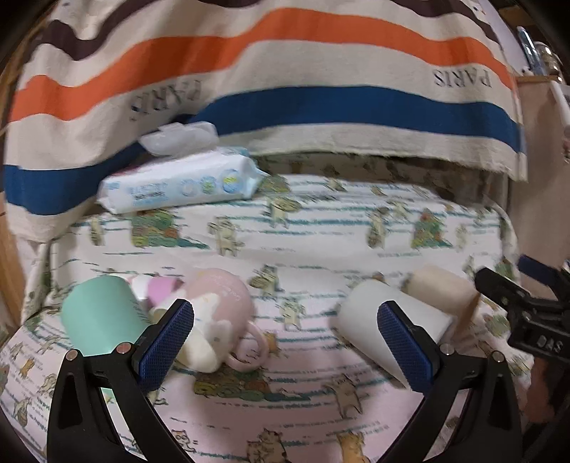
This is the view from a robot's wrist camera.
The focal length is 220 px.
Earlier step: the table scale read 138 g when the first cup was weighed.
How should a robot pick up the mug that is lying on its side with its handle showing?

Grip it gently but firmly around the body or by the handle, and lift it slowly so it doesn't roll away.

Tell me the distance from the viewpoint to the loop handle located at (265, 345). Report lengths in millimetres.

Around 214 mm

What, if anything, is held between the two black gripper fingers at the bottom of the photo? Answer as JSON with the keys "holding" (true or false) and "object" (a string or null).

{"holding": false, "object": null}

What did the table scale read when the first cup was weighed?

The scale read 138 g.

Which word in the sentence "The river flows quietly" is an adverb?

The adverb is "quietly".

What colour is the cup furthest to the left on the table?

The cup furthest to the left is green.

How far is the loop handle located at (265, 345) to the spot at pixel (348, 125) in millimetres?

Around 310 mm

